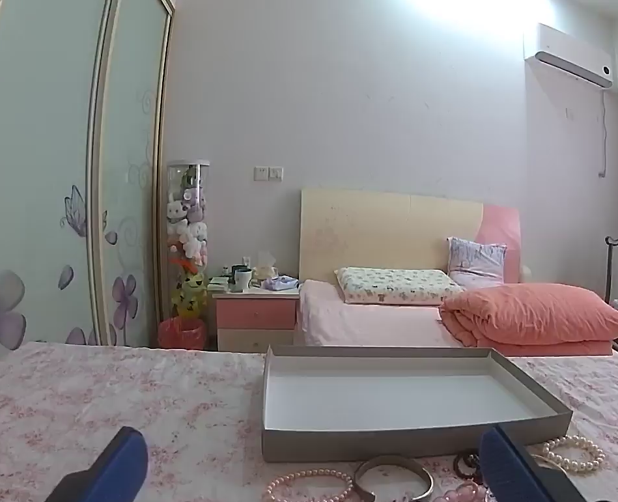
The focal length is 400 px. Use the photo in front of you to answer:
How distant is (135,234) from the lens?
1980 millimetres

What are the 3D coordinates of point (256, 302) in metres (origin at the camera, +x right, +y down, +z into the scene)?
(-0.279, 0.268, 2.096)

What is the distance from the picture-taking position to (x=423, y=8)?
2322mm

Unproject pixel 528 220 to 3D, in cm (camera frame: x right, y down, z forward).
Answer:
(153.5, -26.9, 252.8)

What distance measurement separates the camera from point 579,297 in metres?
1.346

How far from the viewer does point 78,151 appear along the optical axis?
1349 millimetres

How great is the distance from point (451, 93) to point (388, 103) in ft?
1.486

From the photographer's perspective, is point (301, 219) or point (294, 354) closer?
point (294, 354)

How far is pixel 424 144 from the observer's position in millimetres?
2428

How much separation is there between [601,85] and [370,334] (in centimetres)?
285.6

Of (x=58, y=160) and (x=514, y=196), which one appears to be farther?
(x=514, y=196)

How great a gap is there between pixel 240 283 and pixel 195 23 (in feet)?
5.666

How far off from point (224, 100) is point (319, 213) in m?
0.922

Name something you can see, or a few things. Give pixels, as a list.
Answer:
- pink pearl bracelet (308, 488)

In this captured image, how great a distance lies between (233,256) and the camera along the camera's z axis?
7.930 ft

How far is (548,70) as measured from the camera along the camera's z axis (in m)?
2.420

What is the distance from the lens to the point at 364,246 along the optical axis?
239.1 centimetres

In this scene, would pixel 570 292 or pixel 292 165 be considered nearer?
pixel 570 292
